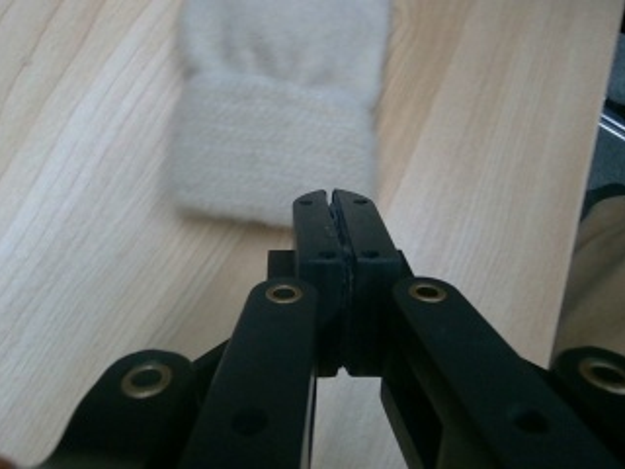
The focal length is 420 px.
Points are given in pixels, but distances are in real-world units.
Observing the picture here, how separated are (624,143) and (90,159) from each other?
126.2 cm

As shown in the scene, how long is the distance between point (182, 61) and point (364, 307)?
0.136 metres

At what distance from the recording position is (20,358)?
0.124 meters

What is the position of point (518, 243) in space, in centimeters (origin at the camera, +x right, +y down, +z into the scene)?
(8.6, 0.4, 17.9)

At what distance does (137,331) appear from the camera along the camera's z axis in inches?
5.28

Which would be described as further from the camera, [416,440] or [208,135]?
[208,135]

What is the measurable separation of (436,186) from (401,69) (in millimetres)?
59

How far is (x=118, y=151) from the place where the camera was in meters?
0.152

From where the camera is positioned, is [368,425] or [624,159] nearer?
[368,425]

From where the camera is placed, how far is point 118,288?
0.137 metres

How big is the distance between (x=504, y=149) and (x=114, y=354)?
17.9 cm

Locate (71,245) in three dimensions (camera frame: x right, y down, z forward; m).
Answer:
(-0.081, 0.004, 0.138)

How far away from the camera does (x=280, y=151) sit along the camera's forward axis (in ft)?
0.545

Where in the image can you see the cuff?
(274,147)

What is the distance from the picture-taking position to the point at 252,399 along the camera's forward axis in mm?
54

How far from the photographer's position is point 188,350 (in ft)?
0.446

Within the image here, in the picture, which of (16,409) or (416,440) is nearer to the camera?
(416,440)

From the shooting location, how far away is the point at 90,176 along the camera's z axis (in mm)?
147
